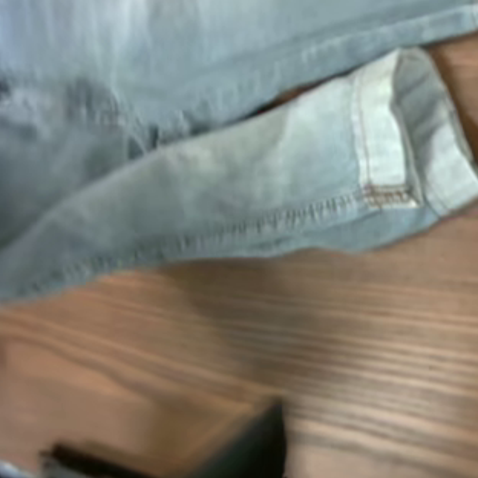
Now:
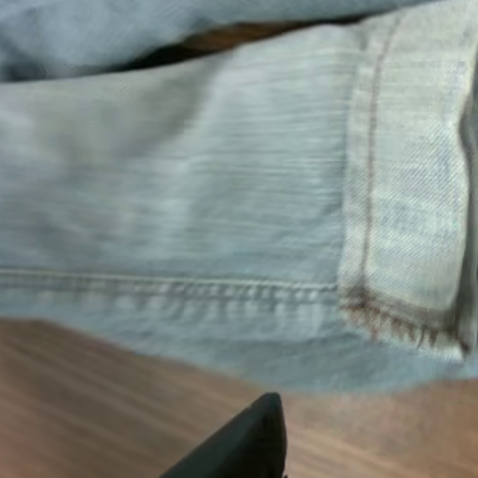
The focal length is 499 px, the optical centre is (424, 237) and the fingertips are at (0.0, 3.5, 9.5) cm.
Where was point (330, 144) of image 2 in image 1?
[346, 128]
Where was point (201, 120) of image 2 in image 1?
[286, 135]
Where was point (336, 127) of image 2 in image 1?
[347, 121]
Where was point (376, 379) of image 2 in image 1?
[388, 238]
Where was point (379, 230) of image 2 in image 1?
[372, 158]
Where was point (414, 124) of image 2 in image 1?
[376, 111]
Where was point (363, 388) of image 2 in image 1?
[381, 241]
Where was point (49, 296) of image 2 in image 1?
[229, 235]
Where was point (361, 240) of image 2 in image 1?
[365, 165]
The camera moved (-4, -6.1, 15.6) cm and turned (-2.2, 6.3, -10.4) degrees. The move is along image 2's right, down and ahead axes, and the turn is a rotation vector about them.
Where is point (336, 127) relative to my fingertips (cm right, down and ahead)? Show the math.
Same point in image 1: (347, 121)
Lens distortion: small
With the camera's turn undone = (347, 121) rotated by (2.2, -6.3, 10.4) degrees = (314, 81)
Shift in y = 81 - 127 = -46 px
Pixels from centre = 81 - 237 = -156 px
Depth = (focal length · move down - pixels from centre · move ahead) / shift = (499 · (-6.1) - (-156) · 15.6) / (-46) = (-3043.9 - (-2433.6)) / (-46) = -610.3 / (-46) = 13.3 cm
Right of the camera = (x - centre x) · depth / focal length = (336 - 424) · 13.3 / 499 = -2.3 cm
Down from the camera = (y - centre y) · depth / focal length = (127 - 237) · 13.3 / 499 = -2.9 cm
From the fingertips = (right, down, depth) - fingertips = (-2.3, -2.9, 13.3) - (0.0, 3.5, 9.5) = (-2.3, -6.4, 3.8) cm
Between the fingers? no
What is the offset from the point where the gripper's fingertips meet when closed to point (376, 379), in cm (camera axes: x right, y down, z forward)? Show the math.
Same point in image 1: (388, 238)
Lens distortion: small
With the camera's turn undone = (388, 238) rotated by (2.2, -6.3, 10.4) degrees = (335, 207)
Shift in y = 207 - 379 = -172 px
Pixels from centre = 207 - 237 = -30 px
Depth = (focal length · move down - pixels from centre · move ahead) / shift = (499 · (-6.1) - (-30) · 15.6) / (-172) = (-3043.9 - (-468)) / (-172) = -2575.9 / (-172) = 15.0 cm
Right of the camera = (x - centre x) · depth / focal length = (376 - 424) · 15.0 / 499 = -1.4 cm
Down from the camera = (y - centre y) · depth / focal length = (379 - 237) · 15.0 / 499 = 4.3 cm
From the fingertips = (right, down, depth) - fingertips = (-1.4, 4.3, 15.0) - (0.0, 3.5, 9.5) = (-1.4, 0.8, 5.5) cm
Between the fingers? no
